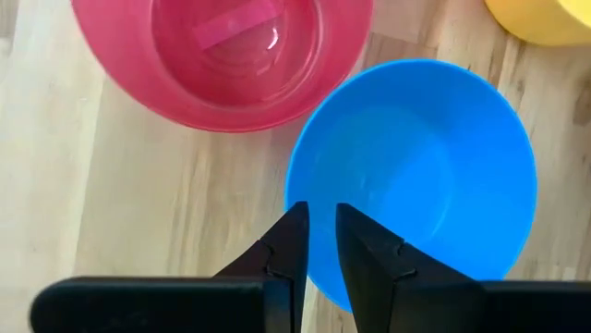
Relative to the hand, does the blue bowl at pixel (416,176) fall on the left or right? To bring the tool in line with the blue bowl at pixel (416,176), nudge it right.
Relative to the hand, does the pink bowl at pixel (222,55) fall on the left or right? To bring the tool in line with the pink bowl at pixel (222,55), nudge it left.
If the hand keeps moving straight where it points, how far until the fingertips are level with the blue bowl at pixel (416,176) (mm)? The gripper's remaining advance to be level with the blue bowl at pixel (416,176) is 72 millimeters.
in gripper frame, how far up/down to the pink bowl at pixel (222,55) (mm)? In the tool frame, the vertical correction needed to align with the pink bowl at pixel (222,55) is 58 millimeters up.
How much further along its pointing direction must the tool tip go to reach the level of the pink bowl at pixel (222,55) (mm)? The forward distance from the fingertips along the gripper's pointing direction to the pink bowl at pixel (222,55) is 82 millimeters.
